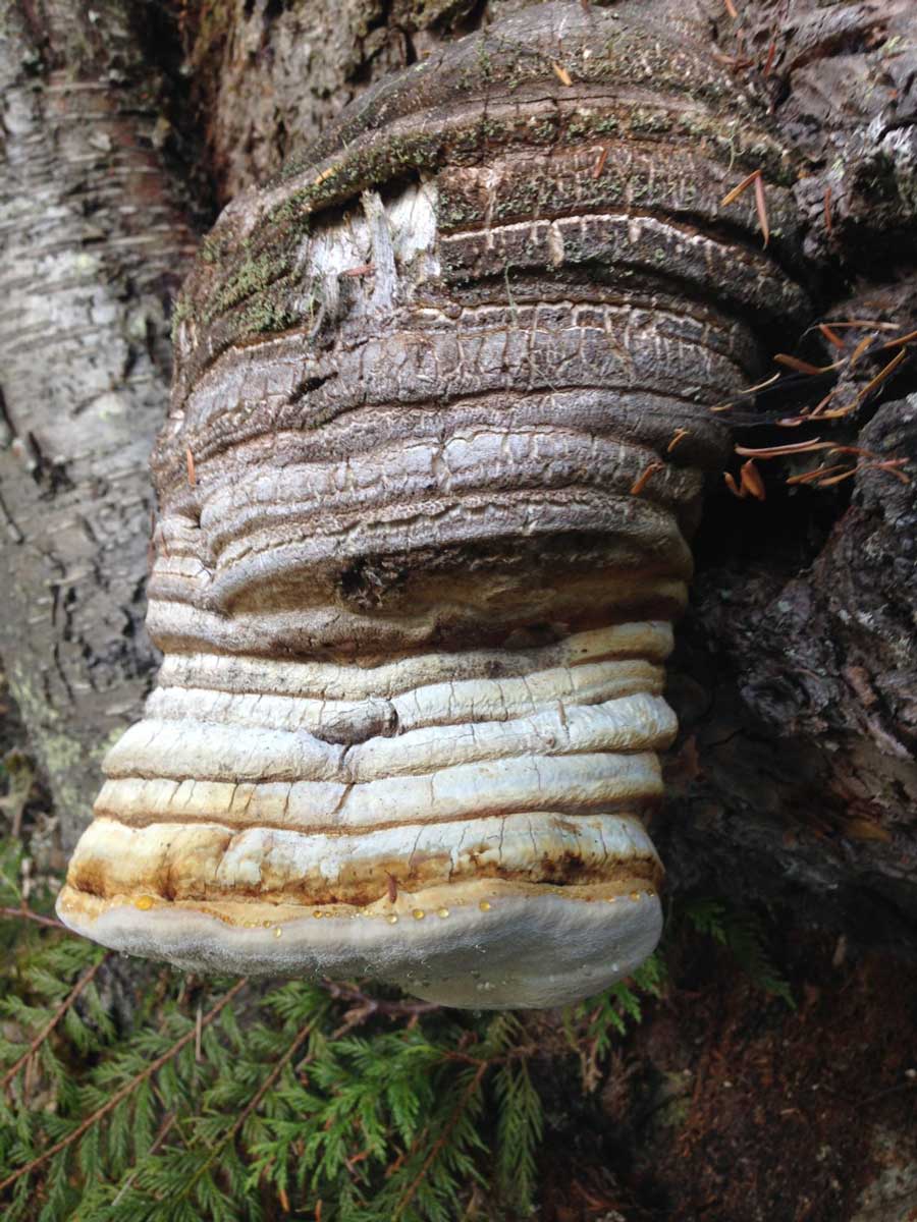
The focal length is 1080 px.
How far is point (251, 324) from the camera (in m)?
0.287
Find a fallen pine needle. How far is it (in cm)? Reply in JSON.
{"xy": [785, 448], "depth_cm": 27.6}
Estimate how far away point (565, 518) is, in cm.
25.4
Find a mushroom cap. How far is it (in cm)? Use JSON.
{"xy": [405, 937], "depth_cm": 24.3}
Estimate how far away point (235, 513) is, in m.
0.278
